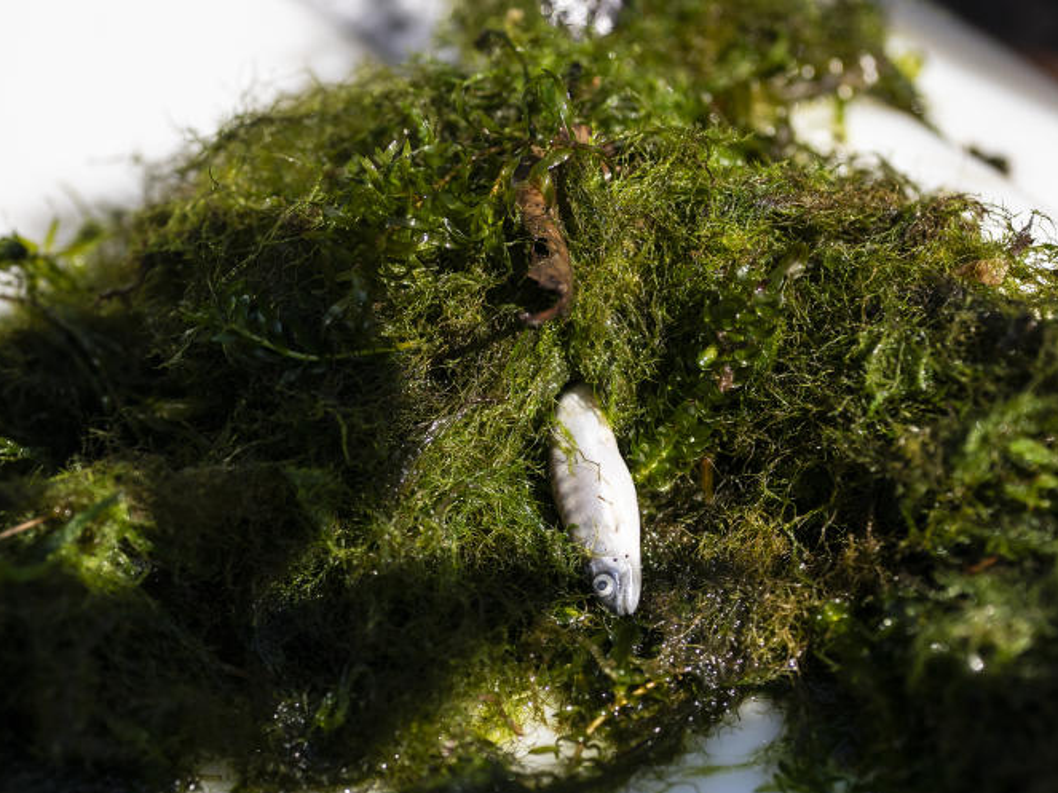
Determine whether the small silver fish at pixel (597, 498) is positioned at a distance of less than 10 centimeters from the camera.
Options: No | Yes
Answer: No
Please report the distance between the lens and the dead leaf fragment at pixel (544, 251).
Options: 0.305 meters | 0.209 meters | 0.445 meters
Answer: 0.305 meters
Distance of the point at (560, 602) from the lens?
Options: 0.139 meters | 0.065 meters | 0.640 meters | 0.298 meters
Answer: 0.298 meters
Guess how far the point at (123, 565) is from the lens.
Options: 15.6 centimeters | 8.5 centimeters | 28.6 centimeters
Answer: 28.6 centimeters
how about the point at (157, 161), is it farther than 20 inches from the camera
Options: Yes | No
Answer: No
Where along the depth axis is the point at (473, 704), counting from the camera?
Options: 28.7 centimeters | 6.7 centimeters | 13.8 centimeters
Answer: 28.7 centimeters
